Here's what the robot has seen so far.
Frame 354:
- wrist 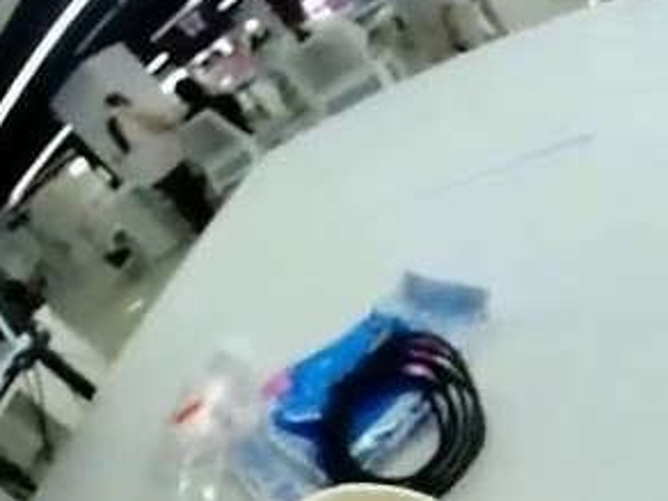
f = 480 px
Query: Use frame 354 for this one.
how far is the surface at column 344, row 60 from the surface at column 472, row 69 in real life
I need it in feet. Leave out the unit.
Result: 6.3
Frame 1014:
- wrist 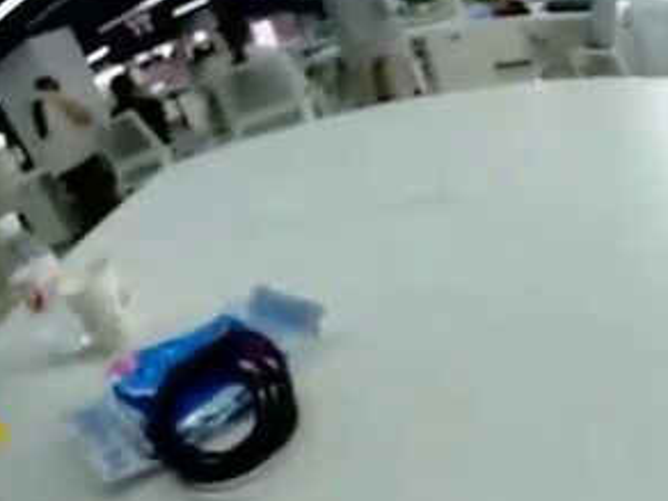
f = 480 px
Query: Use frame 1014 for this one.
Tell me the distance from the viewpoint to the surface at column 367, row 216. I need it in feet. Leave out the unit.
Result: 1.9
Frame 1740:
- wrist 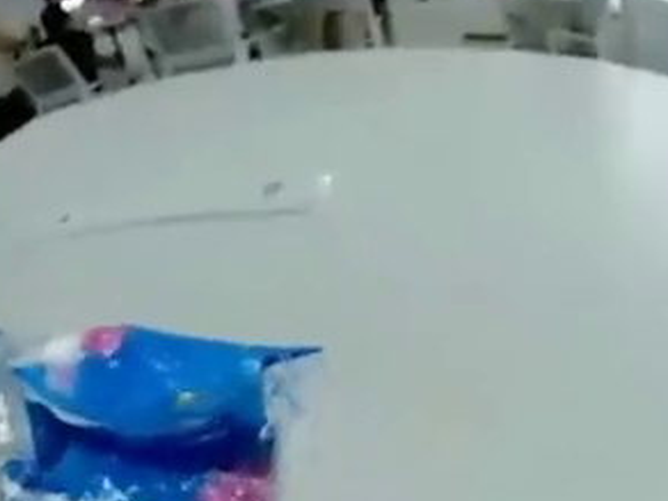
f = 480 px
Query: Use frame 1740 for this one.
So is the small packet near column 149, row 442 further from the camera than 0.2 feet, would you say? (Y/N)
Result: Y
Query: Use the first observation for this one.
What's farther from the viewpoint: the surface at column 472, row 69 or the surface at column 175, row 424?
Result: surface at column 472, row 69
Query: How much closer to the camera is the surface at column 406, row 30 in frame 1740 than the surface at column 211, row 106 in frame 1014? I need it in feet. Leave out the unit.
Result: 3.0
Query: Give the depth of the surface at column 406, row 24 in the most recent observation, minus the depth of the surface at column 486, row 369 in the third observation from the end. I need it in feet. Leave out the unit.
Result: 7.9
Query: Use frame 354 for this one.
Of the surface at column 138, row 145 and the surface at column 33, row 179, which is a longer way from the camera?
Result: surface at column 33, row 179
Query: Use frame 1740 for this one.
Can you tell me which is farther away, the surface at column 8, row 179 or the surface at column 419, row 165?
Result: surface at column 8, row 179
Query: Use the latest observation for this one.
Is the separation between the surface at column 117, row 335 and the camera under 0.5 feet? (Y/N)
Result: N
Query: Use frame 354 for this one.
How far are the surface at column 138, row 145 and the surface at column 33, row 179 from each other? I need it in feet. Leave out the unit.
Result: 8.2
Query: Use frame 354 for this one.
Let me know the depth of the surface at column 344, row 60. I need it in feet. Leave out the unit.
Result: 8.7
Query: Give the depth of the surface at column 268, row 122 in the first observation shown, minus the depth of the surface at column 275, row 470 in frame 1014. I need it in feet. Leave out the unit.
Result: 10.1
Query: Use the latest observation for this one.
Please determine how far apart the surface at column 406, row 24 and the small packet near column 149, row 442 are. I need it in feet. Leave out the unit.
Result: 9.8
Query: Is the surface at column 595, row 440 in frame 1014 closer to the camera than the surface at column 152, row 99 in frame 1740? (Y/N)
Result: Y
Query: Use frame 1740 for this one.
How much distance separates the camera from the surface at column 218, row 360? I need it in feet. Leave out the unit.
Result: 0.7
